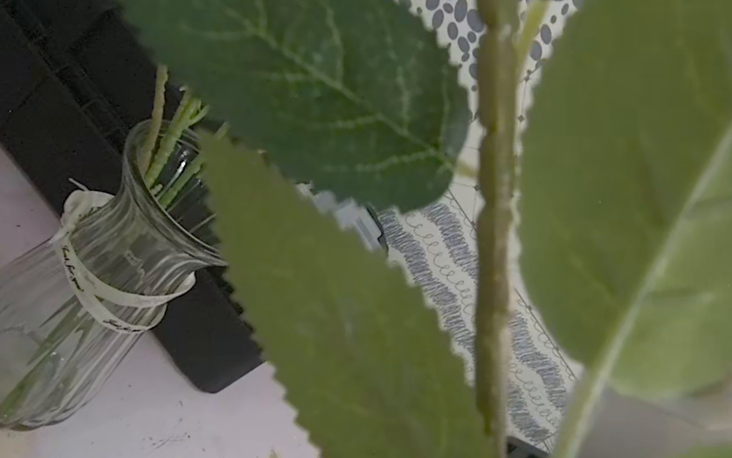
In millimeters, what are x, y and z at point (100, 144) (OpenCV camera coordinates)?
(-214, -63, 561)

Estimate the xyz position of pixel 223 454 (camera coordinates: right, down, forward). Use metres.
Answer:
(-0.128, 0.199, 0.576)

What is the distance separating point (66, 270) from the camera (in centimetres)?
39.7

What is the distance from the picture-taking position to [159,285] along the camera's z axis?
1.326 ft

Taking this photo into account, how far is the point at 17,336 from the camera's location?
41.7cm

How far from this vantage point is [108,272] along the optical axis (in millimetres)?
395

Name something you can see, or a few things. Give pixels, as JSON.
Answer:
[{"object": "fluted glass vase", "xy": [63, 310]}]

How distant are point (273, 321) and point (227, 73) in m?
0.028

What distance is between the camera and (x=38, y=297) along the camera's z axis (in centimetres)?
41.2

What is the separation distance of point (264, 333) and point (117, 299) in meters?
0.348

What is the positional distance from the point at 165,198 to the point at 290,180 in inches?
14.43

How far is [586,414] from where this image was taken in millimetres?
68

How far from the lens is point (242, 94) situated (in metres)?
0.078

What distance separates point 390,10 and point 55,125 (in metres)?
0.562

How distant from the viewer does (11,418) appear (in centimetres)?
44.2
